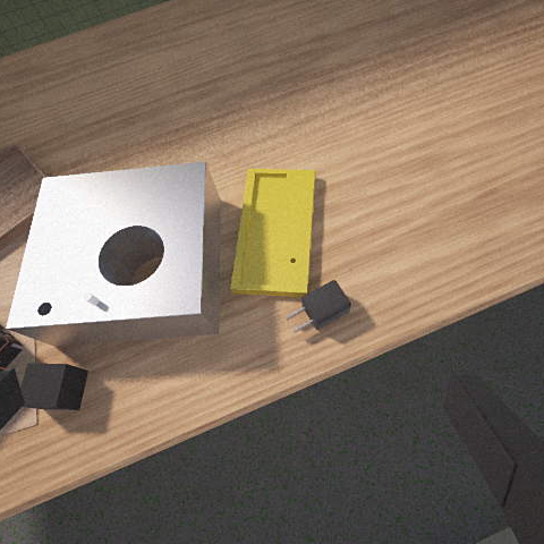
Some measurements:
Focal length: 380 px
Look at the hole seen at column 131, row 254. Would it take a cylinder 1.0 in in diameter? Yes.
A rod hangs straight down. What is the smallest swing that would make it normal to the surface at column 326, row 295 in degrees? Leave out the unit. 0
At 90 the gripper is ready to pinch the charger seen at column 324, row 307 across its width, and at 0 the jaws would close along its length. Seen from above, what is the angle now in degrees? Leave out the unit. 29
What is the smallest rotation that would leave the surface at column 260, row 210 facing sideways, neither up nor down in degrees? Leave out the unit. 90
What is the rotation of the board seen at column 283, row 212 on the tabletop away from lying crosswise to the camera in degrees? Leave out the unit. 84
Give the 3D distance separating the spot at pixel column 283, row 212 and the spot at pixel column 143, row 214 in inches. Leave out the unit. 5.0
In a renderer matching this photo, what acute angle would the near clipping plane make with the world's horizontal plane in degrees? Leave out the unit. 25
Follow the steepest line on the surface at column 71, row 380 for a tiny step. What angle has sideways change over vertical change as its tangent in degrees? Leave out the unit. 0
